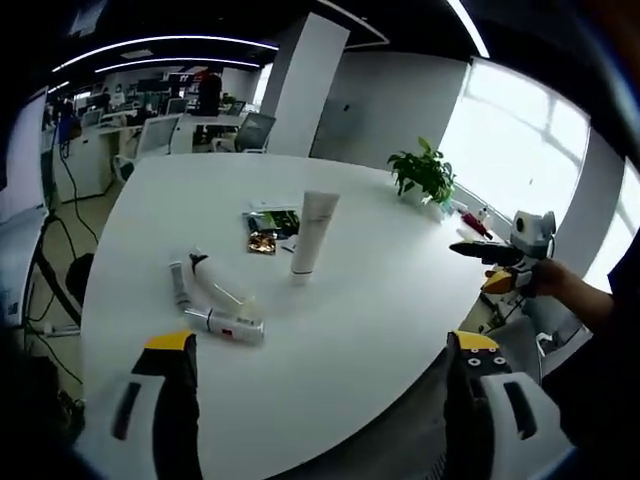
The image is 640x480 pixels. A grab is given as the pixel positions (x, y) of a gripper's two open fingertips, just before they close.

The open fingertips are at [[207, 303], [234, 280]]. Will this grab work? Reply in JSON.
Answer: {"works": true}

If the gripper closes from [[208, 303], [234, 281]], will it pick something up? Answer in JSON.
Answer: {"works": true}

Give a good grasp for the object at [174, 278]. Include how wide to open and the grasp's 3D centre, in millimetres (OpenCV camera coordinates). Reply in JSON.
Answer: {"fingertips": [[201, 300], [231, 274]], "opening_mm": 79, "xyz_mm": [-183, 80, 323]}

